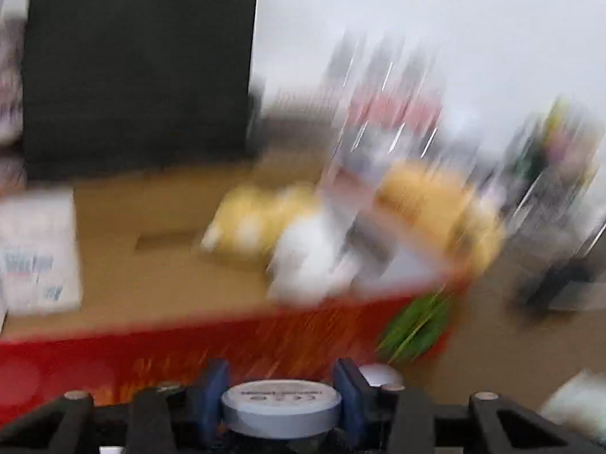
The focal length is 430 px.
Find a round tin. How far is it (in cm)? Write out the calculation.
Location: (281, 408)
Endpoints: (223, 410), (338, 410)
Size in the image = 338 − 223 = 115 px
True size ≈ 3.1 cm
Distance = focal length × true size / size in the image = 430 × 3.1 / 115 = 11.6 cm
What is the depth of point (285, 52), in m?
0.533
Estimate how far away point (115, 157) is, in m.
0.432
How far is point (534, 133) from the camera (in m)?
0.686
